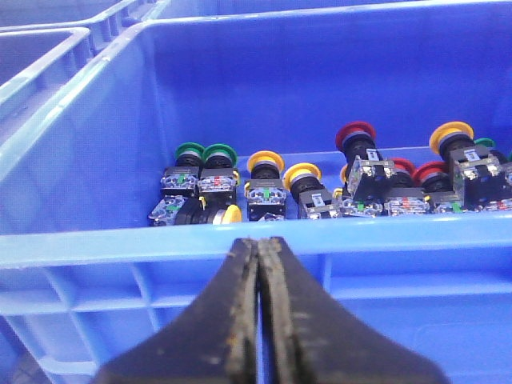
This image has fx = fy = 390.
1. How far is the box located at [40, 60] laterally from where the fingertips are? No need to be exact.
0.16 m left
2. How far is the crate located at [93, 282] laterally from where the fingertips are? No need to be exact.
0.06 m left
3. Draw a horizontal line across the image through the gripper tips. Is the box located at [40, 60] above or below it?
above
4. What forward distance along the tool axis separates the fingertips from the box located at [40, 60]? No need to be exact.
about 0.23 m
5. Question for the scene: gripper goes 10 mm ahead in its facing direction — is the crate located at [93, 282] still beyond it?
yes
